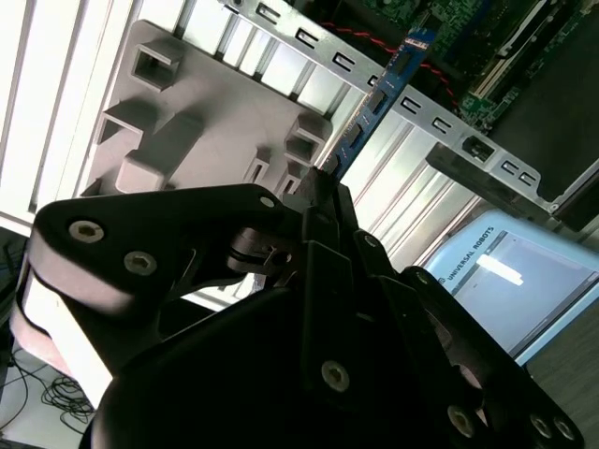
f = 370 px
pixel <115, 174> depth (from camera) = 39.7 centimetres
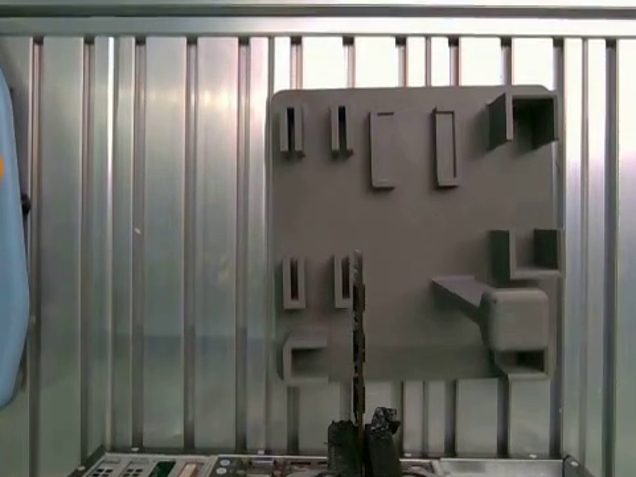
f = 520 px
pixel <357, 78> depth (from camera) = 39.0 centimetres
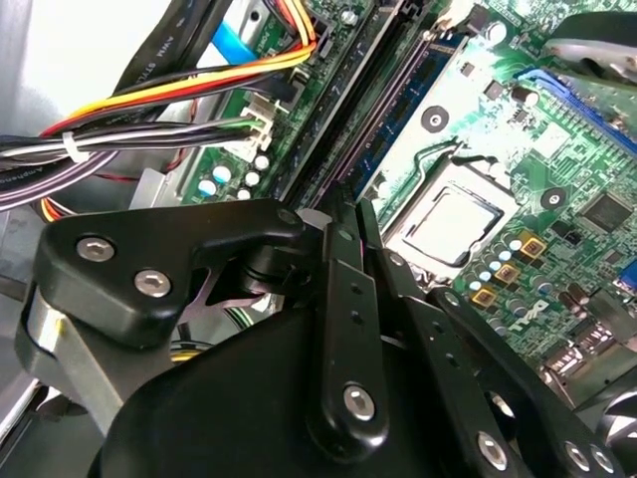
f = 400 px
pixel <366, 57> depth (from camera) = 12.8 centimetres
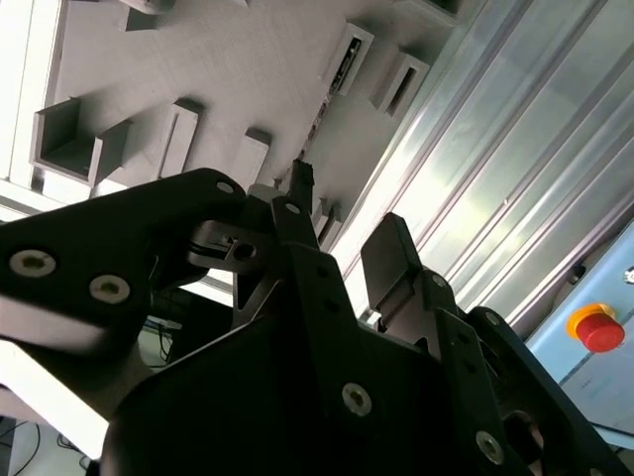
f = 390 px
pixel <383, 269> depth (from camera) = 13.7 centimetres
